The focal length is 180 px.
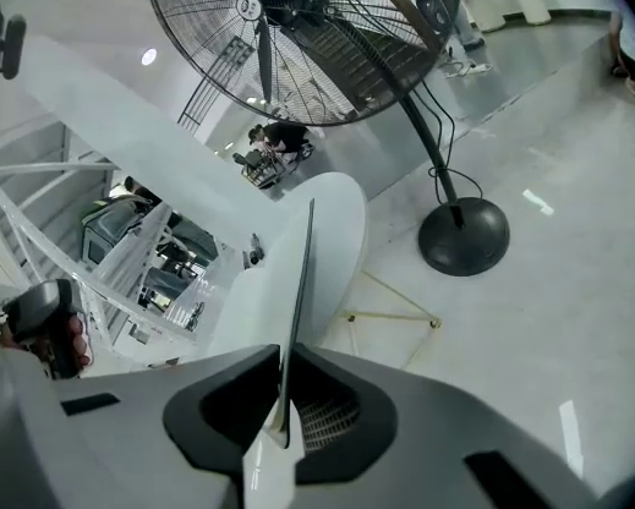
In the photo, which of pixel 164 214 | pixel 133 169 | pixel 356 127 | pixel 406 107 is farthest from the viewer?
pixel 356 127

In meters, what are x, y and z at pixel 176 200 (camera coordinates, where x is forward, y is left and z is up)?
(0.606, 0.572, 0.229)

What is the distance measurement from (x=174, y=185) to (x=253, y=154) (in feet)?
13.780

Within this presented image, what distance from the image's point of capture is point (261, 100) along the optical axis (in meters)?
0.505

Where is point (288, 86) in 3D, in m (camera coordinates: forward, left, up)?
(0.429, 0.070, 0.503)

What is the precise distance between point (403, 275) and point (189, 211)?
1005 millimetres

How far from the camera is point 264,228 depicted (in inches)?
18.08

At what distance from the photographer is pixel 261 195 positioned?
83.7cm

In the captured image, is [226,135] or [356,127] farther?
[226,135]

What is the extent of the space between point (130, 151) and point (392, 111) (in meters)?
2.520

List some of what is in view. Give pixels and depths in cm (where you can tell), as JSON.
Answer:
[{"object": "fan", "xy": [302, 18]}, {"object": "notebook", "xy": [300, 294]}, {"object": "tabletop", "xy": [341, 231], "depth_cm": 22.3}]

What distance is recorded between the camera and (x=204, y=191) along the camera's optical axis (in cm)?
60.7

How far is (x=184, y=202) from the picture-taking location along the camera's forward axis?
62.0cm

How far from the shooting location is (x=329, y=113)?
48.5cm

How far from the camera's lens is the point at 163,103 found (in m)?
3.328

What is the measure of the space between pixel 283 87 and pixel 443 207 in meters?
0.869

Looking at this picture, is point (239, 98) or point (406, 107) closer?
point (406, 107)

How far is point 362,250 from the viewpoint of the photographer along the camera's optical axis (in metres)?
0.187
